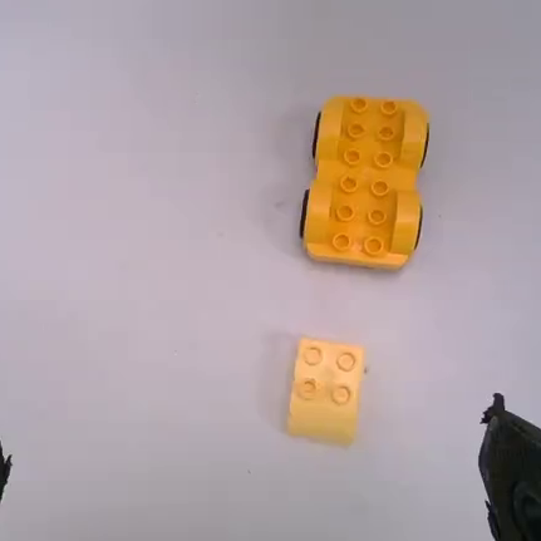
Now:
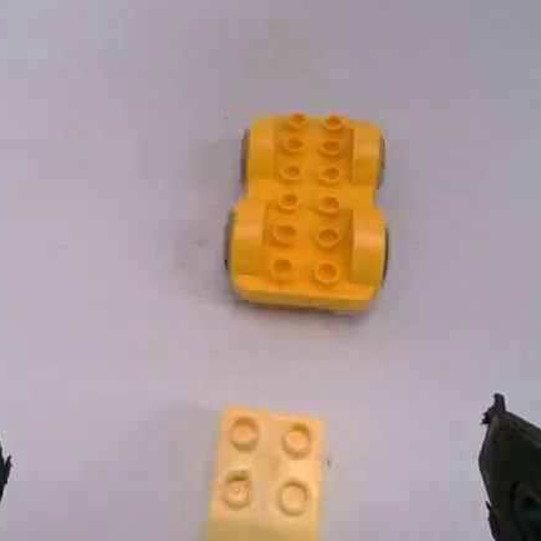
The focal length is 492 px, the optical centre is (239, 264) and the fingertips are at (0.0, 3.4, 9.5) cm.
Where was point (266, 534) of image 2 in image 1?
[324, 415]
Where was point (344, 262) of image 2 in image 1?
[387, 238]
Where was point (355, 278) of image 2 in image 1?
[394, 249]
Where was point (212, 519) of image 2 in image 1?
[292, 405]
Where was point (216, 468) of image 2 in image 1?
[294, 375]
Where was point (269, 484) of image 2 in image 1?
[327, 387]
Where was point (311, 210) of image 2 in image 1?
[366, 191]
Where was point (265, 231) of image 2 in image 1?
[331, 210]
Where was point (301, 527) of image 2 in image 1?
[346, 412]
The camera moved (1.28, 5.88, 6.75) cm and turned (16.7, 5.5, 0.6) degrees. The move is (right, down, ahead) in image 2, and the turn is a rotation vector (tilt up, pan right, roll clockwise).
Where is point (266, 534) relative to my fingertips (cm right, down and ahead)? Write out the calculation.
Match in image 1: (324, 415)
Lens distortion: small
With the camera's turn undone = (324, 415) rotated by (-16.7, -5.5, -0.6) degrees = (287, 589)
Shift in y = 589 - 534 = 55 px
Pixels from centre = 589 - 264 = 325 px
Depth = (focal length × move down - pixels from centre × move ahead) / shift = (492 × 5.88 - 325 × 6.75) / 55 = (2892.96 - 2193.75) / 55 = 699.21 / 55 = 12.7 cm
Right of the camera = (x - centre x) × depth / focal length = (266 - 239) × 12.7 / 492 = 0.7 cm
Down from the camera = (y - centre y) × depth / focal length = (534 - 264) × 12.7 / 492 = 7.0 cm
Offset = (right, down, depth) - fingertips = (0.7, 7.0, 12.7) - (0.0, 3.4, 9.5) = (0.7, 3.6, 3.2) cm
Would closing now pinch that exact spot? no
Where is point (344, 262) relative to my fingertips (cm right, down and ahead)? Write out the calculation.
Match in image 1: (387, 238)
Lens distortion: small
With the camera's turn undone = (387, 238) rotated by (-16.7, -5.5, -0.6) degrees = (340, 381)
Shift in y = 381 - 262 = 119 px
Pixels from centre = 381 - 264 = 117 px
Depth = (focal length × move down - pixels from centre × move ahead) / shift = (492 × 5.88 - 117 × 6.75) / 119 = (2892.96 - 789.75) / 119 = 2103.21 / 119 = 17.7 cm
Right of the camera = (x - centre x) × depth / focal length = (344 - 239) × 17.7 / 492 = 3.8 cm
Down from the camera = (y - centre y) × depth / focal length = (262 - 264) × 17.7 / 492 = -0.1 cm
Offset = (right, down, depth) - fingertips = (3.8, -0.1, 17.7) - (0.0, 3.4, 9.5) = (3.8, -3.5, 8.2) cm
Would closing now pinch that exact spot? no
